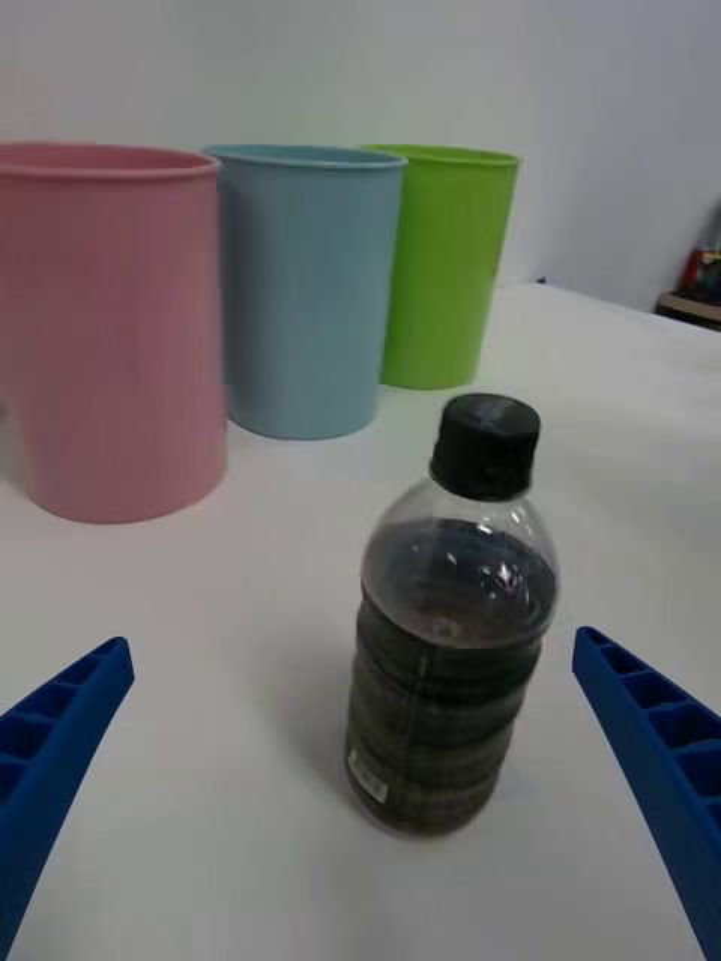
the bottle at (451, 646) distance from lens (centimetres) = 18.6
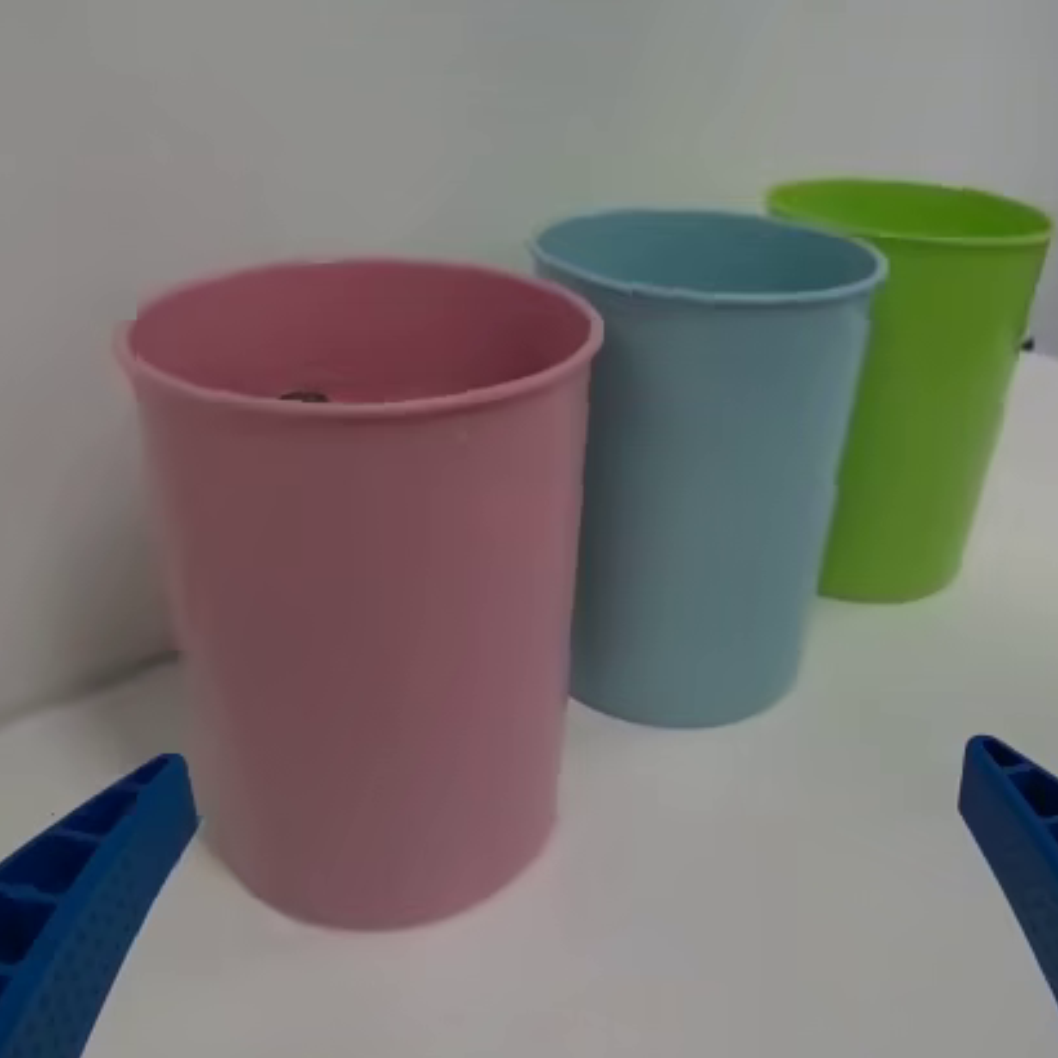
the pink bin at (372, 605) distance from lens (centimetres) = 32.6
